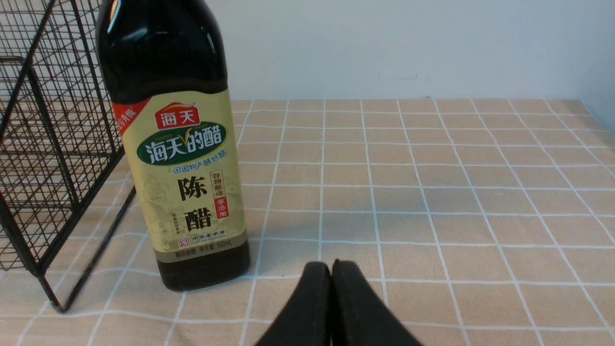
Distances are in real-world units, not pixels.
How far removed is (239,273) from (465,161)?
271 mm

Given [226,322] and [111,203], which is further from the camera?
[111,203]

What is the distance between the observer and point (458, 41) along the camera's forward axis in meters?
0.541

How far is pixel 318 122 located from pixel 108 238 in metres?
0.270

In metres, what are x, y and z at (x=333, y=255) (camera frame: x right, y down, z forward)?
(0.020, 0.062, 0.342)

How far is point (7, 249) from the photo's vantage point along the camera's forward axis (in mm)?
347

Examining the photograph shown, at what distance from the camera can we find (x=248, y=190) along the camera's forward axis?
413mm

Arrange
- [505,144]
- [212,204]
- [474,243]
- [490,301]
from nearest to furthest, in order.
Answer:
[490,301] < [212,204] < [474,243] < [505,144]

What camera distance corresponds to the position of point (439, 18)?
1.724ft

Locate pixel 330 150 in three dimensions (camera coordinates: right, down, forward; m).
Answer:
(0.025, -0.029, 0.474)

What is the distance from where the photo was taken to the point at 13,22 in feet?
1.721

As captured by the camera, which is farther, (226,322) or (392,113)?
(392,113)

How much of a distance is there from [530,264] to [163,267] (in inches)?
10.69

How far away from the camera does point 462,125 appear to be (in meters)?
0.520

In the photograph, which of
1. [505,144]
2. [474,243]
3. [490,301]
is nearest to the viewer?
[490,301]

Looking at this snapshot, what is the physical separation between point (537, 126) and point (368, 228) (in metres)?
0.288

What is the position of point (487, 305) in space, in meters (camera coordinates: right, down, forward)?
(0.039, 0.028, 0.094)

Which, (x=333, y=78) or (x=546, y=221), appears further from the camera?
(x=333, y=78)

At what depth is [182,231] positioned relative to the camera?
27.0cm

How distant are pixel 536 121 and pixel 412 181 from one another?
21.5 cm

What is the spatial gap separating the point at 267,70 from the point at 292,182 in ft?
0.686

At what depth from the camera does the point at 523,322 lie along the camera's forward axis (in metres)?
0.088

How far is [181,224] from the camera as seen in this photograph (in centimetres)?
26.7
